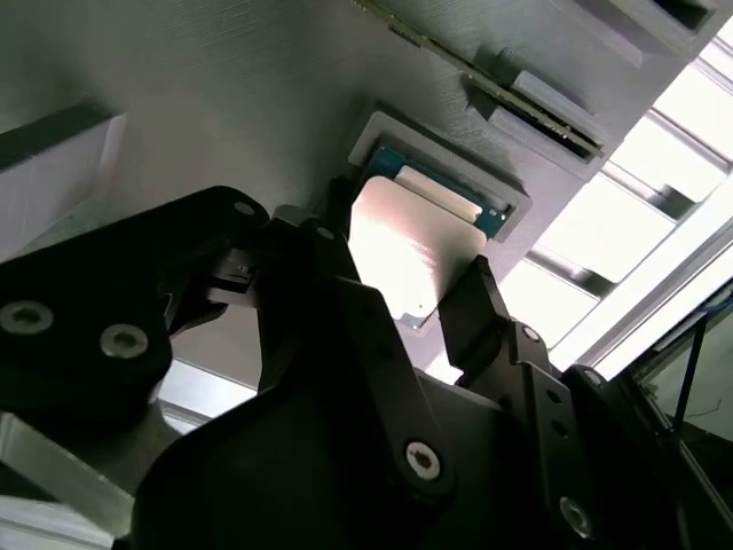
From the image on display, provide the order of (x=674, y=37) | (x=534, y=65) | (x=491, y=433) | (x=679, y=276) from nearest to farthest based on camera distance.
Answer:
(x=491, y=433) → (x=674, y=37) → (x=534, y=65) → (x=679, y=276)

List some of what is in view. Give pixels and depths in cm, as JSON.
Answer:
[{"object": "cpu", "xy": [400, 246], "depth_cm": 14.3}]

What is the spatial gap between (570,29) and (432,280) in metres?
0.082

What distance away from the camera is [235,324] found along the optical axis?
0.613 feet

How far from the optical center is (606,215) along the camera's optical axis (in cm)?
16.3

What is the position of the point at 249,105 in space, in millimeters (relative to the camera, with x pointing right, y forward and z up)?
(-36, 139, 51)

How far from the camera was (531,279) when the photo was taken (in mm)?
178

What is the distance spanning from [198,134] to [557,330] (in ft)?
0.520

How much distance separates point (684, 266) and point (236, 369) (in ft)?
0.615

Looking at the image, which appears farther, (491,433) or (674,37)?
(674,37)

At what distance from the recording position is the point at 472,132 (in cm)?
14.2

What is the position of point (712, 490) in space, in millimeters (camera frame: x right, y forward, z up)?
(716, 924, -451)

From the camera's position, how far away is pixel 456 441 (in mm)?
78

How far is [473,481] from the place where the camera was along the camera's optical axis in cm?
7.2

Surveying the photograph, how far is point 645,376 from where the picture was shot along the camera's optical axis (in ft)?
3.700

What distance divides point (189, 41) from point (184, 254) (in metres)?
0.078

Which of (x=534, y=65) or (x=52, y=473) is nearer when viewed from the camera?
(x=52, y=473)

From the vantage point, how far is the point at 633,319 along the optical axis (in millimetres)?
186
